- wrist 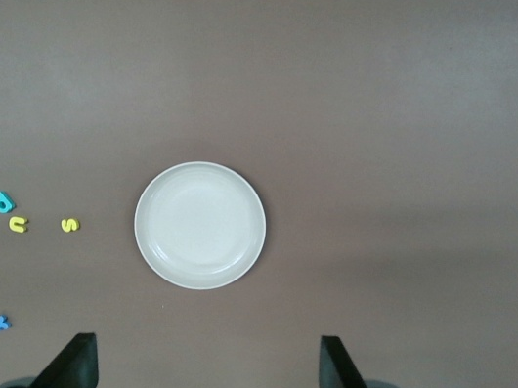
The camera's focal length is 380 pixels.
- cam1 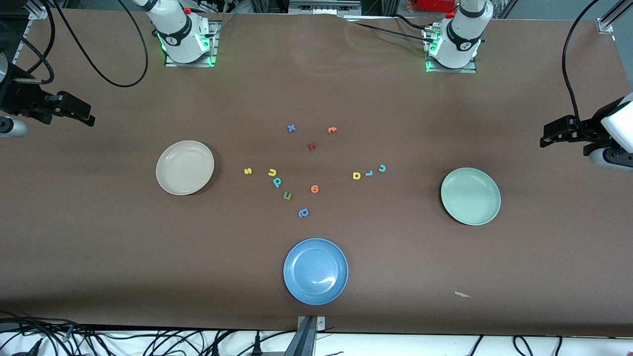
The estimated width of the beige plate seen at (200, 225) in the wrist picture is 20 cm.
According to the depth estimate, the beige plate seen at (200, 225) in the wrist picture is 59 cm from the camera.
